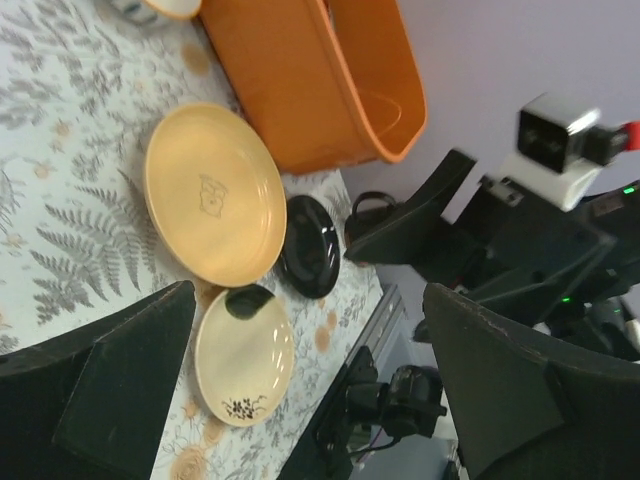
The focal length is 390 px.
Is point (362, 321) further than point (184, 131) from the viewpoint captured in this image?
Yes

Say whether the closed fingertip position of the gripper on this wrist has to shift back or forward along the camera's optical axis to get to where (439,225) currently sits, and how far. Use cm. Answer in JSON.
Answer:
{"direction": "forward", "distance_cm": 16.2}

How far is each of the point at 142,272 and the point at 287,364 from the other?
0.702 feet

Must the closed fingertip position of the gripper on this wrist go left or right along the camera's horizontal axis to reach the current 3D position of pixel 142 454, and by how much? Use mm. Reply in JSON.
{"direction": "left", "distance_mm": 45}

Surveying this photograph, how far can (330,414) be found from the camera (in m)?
0.555

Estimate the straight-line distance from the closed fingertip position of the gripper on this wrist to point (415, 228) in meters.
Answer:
0.173

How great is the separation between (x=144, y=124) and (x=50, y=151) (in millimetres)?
97

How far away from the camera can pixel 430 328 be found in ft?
0.470

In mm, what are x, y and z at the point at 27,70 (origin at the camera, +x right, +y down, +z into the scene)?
(-221, -134, 301)

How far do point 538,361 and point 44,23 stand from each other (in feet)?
1.347

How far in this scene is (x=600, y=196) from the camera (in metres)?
0.297

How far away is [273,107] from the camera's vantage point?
1.496ft

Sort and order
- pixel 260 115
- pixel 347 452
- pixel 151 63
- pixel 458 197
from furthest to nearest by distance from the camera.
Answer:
pixel 458 197
pixel 347 452
pixel 260 115
pixel 151 63

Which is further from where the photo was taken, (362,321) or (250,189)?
(362,321)

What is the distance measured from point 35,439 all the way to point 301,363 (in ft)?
1.582

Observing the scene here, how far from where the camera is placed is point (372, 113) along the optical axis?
0.641 meters

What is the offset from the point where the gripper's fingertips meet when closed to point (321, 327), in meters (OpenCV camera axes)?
(0.015, 0.106, 0.431)

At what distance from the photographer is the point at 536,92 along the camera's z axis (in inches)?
22.36

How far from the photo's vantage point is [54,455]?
7.1 cm

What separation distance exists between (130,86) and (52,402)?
0.376 metres

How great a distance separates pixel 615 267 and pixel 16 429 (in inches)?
14.36

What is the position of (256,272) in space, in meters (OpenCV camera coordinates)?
(-0.063, 0.033, 0.445)

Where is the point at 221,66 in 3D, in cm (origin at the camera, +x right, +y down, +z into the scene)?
(-11.3, -22.1, 48.6)

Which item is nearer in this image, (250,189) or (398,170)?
(250,189)

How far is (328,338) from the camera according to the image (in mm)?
591

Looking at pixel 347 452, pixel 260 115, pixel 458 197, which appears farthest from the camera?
pixel 458 197

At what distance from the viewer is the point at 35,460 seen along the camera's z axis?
6.9 cm
